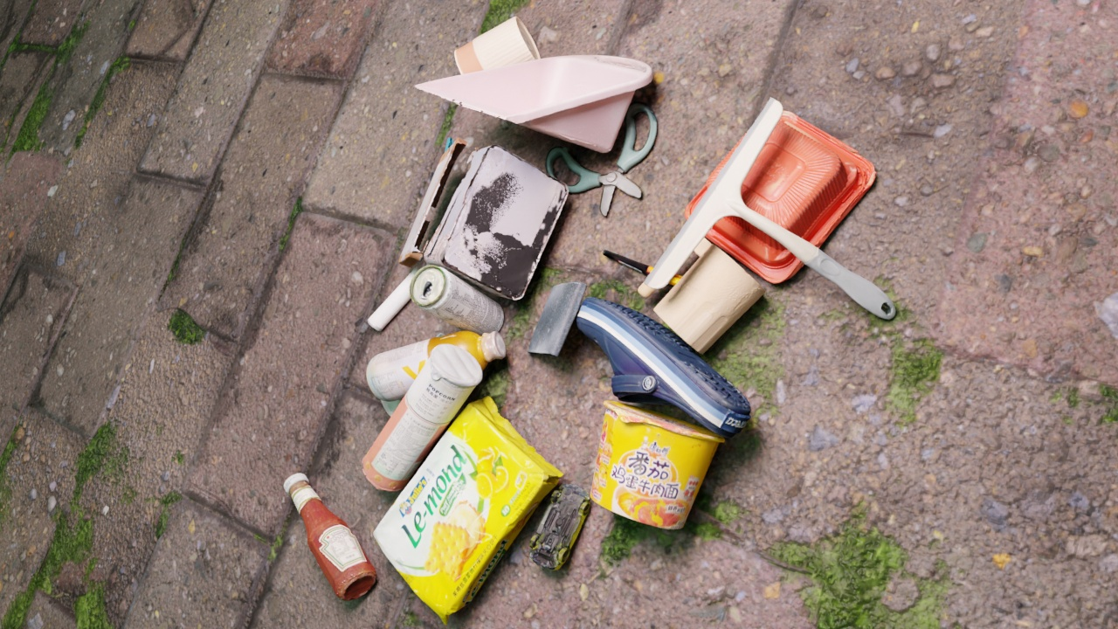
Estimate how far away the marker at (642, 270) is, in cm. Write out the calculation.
Opposite edges: (603, 255), (679, 280)
True span across the view ≈ 10.2 cm
Span in the image = sqrt((679 - 603)^2 + (280 - 255)^2) = 80 px
Focal length ≈ 800 px
Depth = focal length * true span / span in the image = 800 * 10.2 / 80 = 102.0 cm
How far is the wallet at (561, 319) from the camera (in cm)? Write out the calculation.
Opposite edges: (572, 281), (542, 354)
True span across the view ≈ 10.0 cm
Span in the image = sqrt((572 - 542)^2 + (354 - 281)^2) = 79 px
Depth = focal length * true span / span in the image = 800 * 10.0 / 79 = 101.3 cm
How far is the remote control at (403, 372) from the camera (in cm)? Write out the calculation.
Opposite edges: (454, 334), (385, 411)
True span across the view ≈ 14.7 cm
Span in the image = sqrt((454 - 385)^2 + (411 - 334)^2) = 103 px
Depth = focal length * true span / span in the image = 800 * 14.7 / 103 = 114.2 cm
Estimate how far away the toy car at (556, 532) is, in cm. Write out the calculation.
Opposite edges: (578, 486), (541, 567)
True span across the view ≈ 10.6 cm
Span in the image = sqrt((578 - 541)^2 + (567 - 486)^2) = 89 px
Depth = focal length * true span / span in the image = 800 * 10.6 / 89 = 95.3 cm
